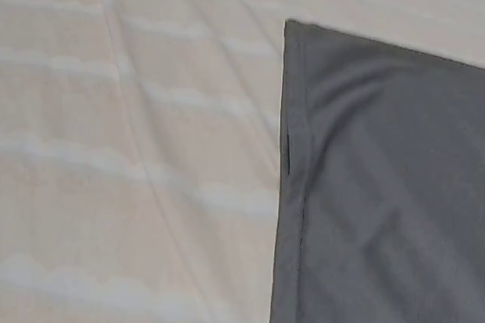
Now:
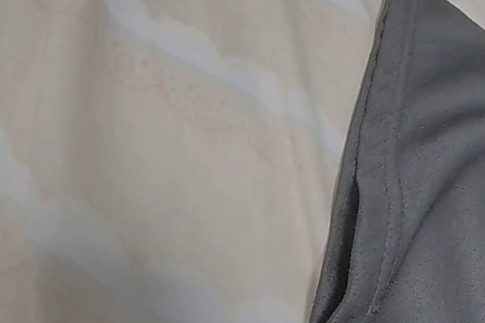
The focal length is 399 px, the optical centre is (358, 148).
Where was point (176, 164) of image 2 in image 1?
[202, 146]
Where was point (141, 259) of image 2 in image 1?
[199, 184]
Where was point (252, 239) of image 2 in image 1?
[245, 167]
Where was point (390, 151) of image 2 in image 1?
[303, 115]
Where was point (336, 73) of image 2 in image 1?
[267, 88]
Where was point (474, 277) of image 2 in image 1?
[369, 162]
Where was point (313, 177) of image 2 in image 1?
[267, 137]
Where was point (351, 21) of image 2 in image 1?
[268, 59]
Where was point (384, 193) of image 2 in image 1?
[303, 133]
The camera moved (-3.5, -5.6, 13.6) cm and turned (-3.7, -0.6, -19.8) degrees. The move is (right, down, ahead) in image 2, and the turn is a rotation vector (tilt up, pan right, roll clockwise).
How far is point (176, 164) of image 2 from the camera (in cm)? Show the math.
Match in image 1: (202, 146)
Lens distortion: too large to triangulate
Depth ~ 11.2 cm
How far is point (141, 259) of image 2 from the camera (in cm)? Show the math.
Match in image 1: (199, 184)
Lens distortion: too large to triangulate
Depth ~ 9.5 cm
